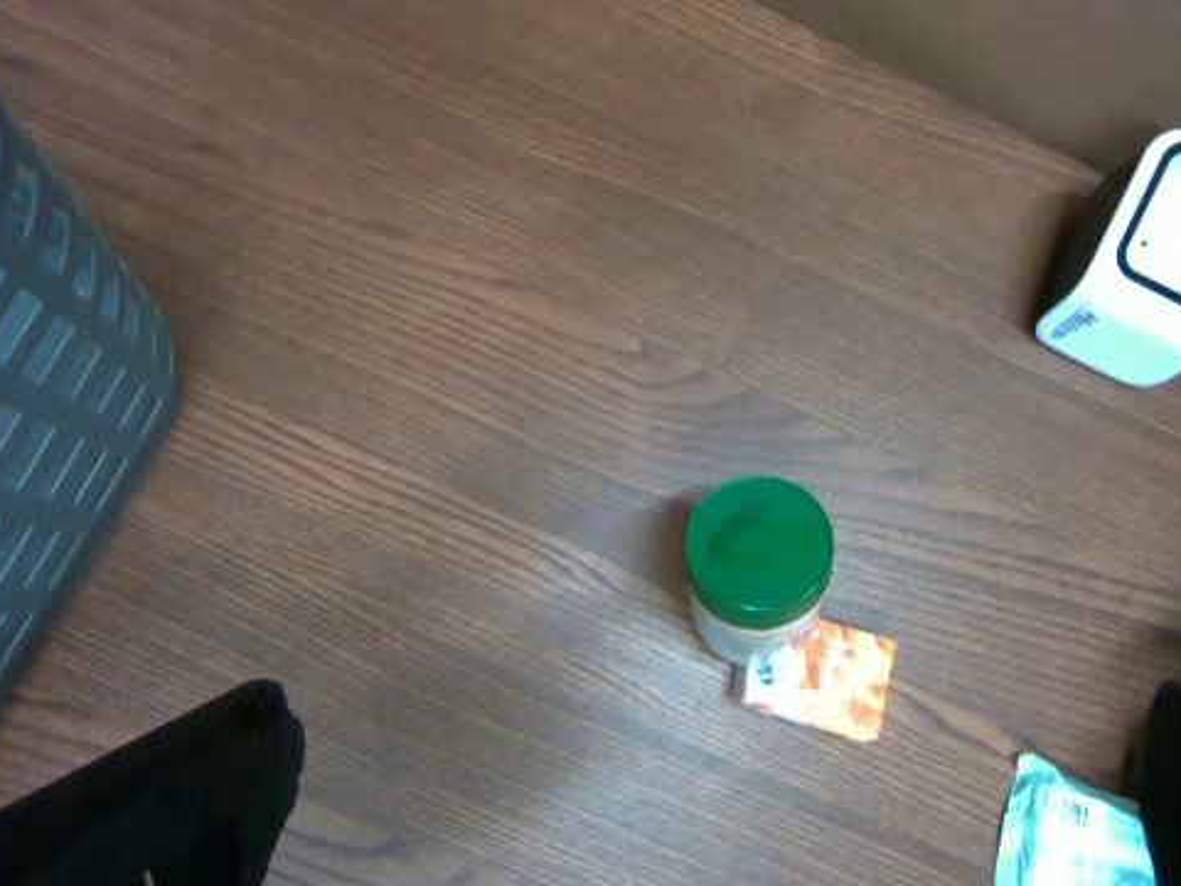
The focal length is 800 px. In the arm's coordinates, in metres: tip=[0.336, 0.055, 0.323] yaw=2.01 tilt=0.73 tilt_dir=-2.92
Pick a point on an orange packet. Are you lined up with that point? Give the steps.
Orange packet: pixel (815, 685)
Where the gripper would land, going straight down: (554, 669)
Error right in the image ≈ 0.129 m
Error up in the image ≈ -0.007 m
Image right, in the arm's axes = (cos(yaw), sin(yaw)) = (cos(2.01), sin(2.01)) = (-0.425, 0.905)
Image up, in the arm's axes = (-sin(yaw), cos(yaw)) = (-0.905, -0.425)
Move = error right · image right + error up · image up = 0.129 · (-0.425, 0.905) + (-0.007) · (-0.905, -0.425) = (-0.048, 0.120) m
Goal = tip + move = (0.336, 0.055) + (-0.048, 0.120) = (0.288, 0.175) m
Distance to move = √((-0.048)² + 0.120²) = 0.129 m
Lined up (within 0.02 m)? 0.129 ≥ 0.02, so no
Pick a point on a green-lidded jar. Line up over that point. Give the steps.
Green-lidded jar: pixel (761, 532)
Where the gripper would land, going straight down: (554, 669)
Error right in the image ≈ 0.084 m
Error up in the image ≈ 0.061 m
Image right, in the arm's axes = (cos(yaw), sin(yaw)) = (cos(2.01), sin(2.01)) = (-0.425, 0.905)
Image up, in the arm's axes = (-sin(yaw), cos(yaw)) = (-0.905, -0.425)
Move = error right · image right + error up · image up = 0.084 · (-0.425, 0.905) + 0.061 · (-0.905, -0.425) = (-0.091, 0.050) m
Goal = tip + move = (0.336, 0.055) + (-0.091, 0.050) = (0.245, 0.105) m
Distance to move = √((-0.091)² + 0.050²) = 0.104 m
Lined up before the move (within 0.02 m)? 0.104 ≥ 0.02, so no
